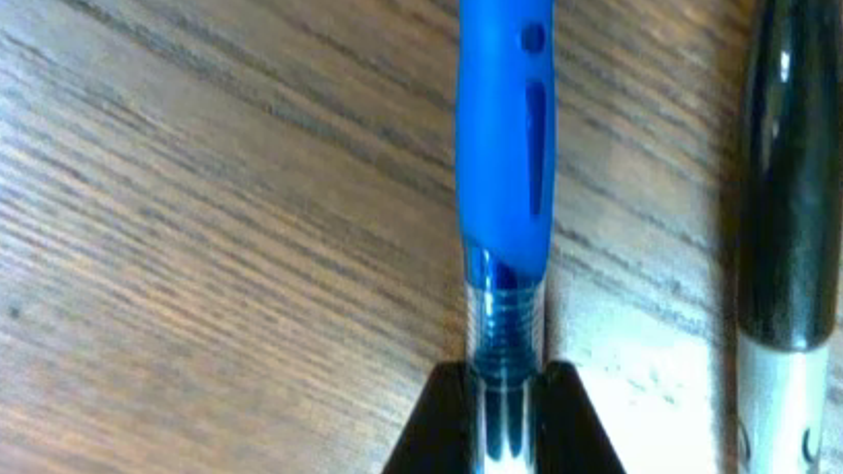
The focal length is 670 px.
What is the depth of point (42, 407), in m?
0.097
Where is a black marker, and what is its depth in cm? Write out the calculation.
Position in the image: (794, 104)
Endpoints: (741, 230), (840, 234)
Span in pixels = sqrt((840 - 741)^2 + (234 - 230)^2) = 99 px
True span ≈ 1.2 cm
Distance = focal length * true span / span in pixels = 670 * 1.2 / 99 = 8.1 cm
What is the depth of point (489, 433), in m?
0.086
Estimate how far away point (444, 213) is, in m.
0.091
